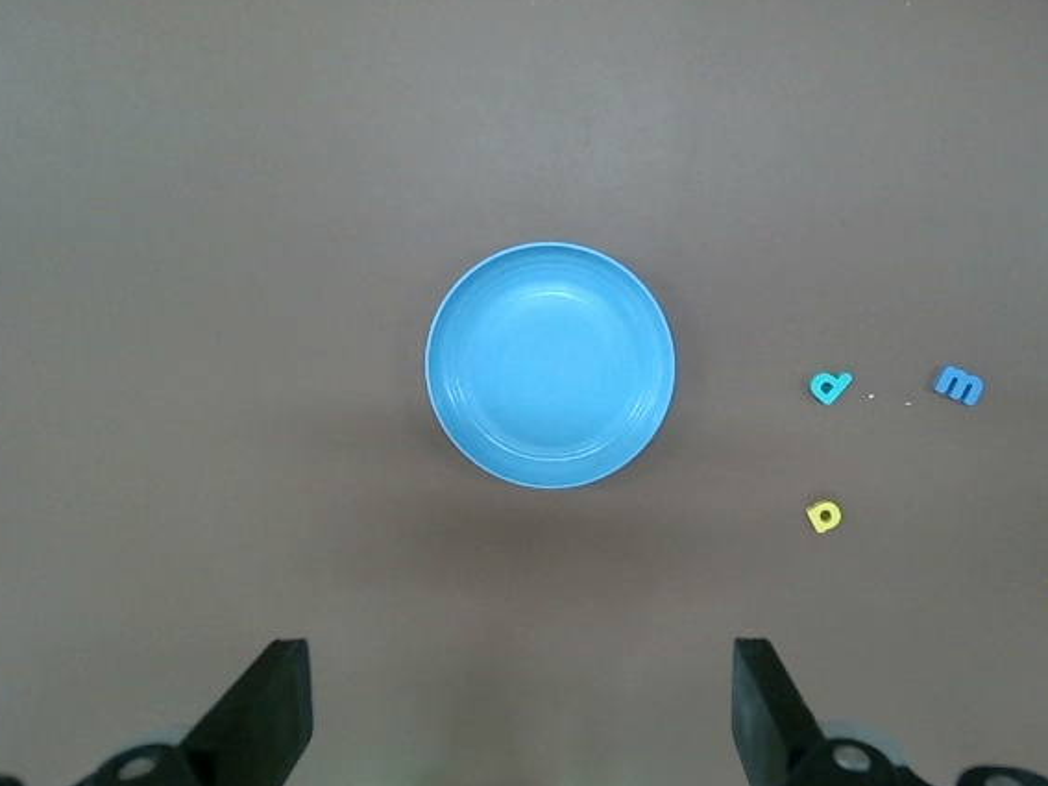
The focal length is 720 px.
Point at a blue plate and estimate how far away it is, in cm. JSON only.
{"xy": [549, 361], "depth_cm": 58.5}
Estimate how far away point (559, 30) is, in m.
0.544
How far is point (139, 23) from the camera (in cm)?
54.2
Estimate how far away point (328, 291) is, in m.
0.579
